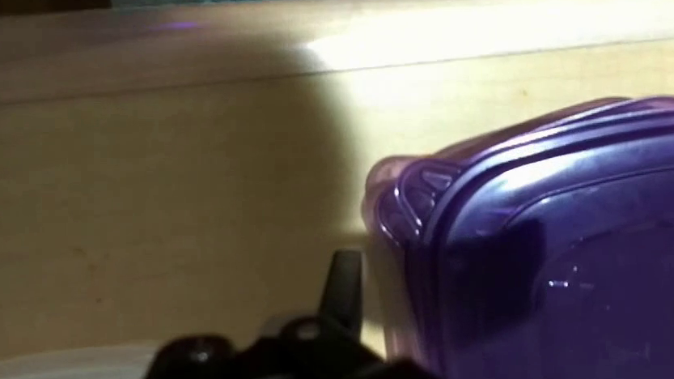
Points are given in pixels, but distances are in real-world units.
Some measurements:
d(point (202, 365), point (485, 227)) - 133 millimetres.
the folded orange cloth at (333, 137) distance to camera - No folded orange cloth in view.
